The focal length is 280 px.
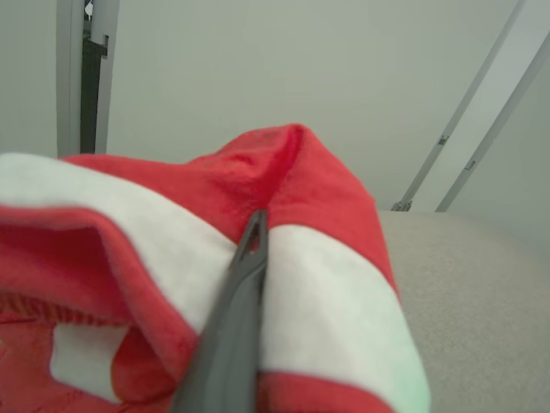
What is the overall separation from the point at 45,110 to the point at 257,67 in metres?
0.37

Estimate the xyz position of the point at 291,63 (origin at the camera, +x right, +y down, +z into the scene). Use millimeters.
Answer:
(34, -302, 588)

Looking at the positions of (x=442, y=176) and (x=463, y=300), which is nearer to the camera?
(x=463, y=300)

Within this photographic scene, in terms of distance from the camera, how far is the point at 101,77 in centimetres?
43.6

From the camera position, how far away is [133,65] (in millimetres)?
449

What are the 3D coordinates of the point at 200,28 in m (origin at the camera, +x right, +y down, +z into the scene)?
(-0.128, -0.302, 0.467)

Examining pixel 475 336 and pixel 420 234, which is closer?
pixel 475 336

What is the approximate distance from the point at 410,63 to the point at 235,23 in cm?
52.2

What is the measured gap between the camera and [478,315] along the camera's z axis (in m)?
0.33

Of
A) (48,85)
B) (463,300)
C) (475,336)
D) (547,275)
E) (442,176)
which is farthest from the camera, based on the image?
(442,176)

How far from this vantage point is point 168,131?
21.26 inches

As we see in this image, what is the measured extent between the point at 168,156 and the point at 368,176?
2.205 ft

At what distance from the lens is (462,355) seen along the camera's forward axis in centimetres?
26.4

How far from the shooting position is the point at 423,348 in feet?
0.84

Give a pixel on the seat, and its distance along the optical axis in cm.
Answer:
(480, 297), 36.5 cm

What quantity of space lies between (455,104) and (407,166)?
0.828ft

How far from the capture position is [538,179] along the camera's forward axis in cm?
72.2

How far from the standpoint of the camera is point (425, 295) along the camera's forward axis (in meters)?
0.33
